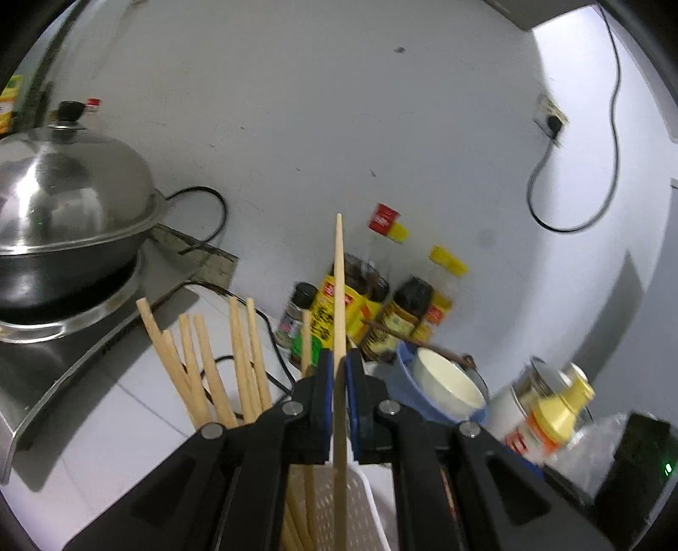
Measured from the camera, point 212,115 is thirty-four centimetres away.
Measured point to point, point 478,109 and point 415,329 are forty-one centimetres apart.
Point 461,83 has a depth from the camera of thirty-one centimetres.
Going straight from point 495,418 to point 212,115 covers sixty-seven centimetres.
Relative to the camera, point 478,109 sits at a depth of thirty-three centimetres.
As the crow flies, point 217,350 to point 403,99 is forty-eight centimetres.
